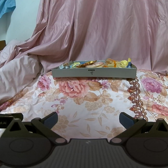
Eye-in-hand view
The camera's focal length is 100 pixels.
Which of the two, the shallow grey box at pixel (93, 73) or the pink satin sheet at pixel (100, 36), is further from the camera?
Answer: the pink satin sheet
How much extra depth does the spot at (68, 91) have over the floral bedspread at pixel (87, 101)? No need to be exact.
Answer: 7 cm
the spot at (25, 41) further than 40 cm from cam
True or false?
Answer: true
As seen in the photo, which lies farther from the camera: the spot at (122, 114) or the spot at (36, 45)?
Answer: the spot at (36, 45)
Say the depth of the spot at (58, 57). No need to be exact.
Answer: 60 cm
